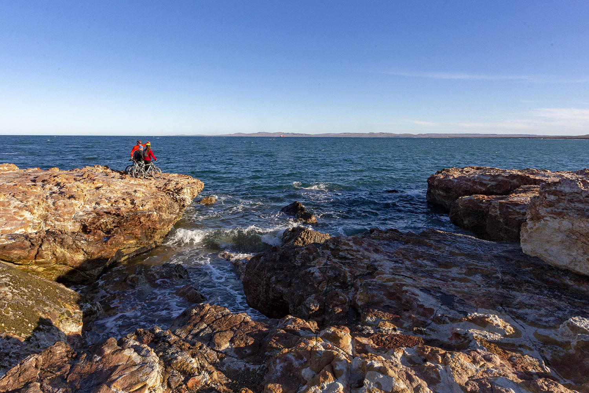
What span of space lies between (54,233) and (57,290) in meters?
3.45

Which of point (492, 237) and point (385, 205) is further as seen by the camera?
point (385, 205)

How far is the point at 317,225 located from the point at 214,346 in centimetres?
1164

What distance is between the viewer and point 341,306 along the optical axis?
18.1ft

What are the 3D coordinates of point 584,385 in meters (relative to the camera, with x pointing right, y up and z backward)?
(3.40, -2.21, -3.14)

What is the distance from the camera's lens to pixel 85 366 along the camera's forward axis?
351cm

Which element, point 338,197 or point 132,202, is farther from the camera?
point 338,197

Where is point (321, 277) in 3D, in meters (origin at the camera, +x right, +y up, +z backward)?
(0.62, -1.90, -6.30)

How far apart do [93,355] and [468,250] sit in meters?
8.89

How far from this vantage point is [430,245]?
8117mm

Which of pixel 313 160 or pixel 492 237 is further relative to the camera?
pixel 313 160

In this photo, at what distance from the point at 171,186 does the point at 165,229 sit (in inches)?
119

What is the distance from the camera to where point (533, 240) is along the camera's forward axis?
642 centimetres

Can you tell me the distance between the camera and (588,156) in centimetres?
5784

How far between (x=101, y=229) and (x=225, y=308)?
8.13m

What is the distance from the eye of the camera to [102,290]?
29.2 feet

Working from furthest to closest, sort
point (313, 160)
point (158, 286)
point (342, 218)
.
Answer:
point (313, 160) > point (342, 218) > point (158, 286)

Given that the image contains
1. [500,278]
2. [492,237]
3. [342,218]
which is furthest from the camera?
[342,218]

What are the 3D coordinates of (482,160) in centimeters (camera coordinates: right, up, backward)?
(3405, 657, -4847)

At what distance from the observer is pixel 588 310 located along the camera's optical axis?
492 centimetres

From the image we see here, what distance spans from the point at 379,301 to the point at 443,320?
114 centimetres

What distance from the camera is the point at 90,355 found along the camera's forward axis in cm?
379

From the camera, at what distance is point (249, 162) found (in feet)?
145
